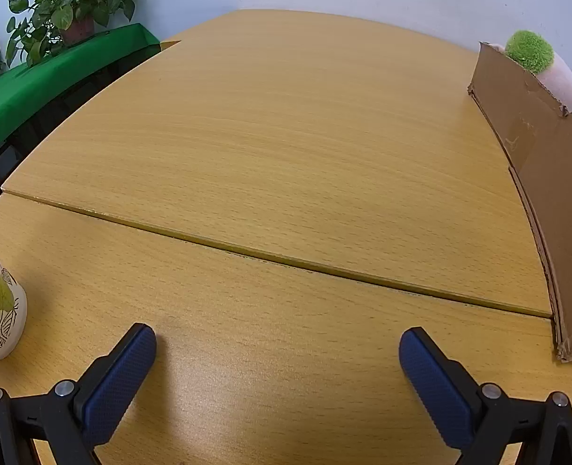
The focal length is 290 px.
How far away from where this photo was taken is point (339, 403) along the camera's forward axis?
0.099 m

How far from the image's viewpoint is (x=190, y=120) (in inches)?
8.50

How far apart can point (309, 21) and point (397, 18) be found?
277 millimetres

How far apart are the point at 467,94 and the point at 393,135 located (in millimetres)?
213

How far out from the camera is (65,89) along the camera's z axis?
20.83 inches

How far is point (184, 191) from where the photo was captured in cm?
16.4

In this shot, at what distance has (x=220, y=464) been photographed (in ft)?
0.269

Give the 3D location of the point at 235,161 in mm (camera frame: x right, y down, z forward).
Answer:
(-33, -46, 181)

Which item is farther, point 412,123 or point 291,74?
point 291,74

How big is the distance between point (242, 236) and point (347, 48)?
0.369 m

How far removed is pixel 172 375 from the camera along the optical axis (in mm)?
102

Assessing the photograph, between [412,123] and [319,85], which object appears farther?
[319,85]

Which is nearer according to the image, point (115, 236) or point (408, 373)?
point (408, 373)

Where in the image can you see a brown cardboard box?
(566, 217)

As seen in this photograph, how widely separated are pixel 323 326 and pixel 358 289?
25mm

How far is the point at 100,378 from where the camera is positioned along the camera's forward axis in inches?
2.58

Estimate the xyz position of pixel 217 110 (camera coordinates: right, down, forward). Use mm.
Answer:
(-57, -104, 225)

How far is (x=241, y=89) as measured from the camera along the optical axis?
251 mm

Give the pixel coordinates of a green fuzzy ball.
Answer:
(528, 52)
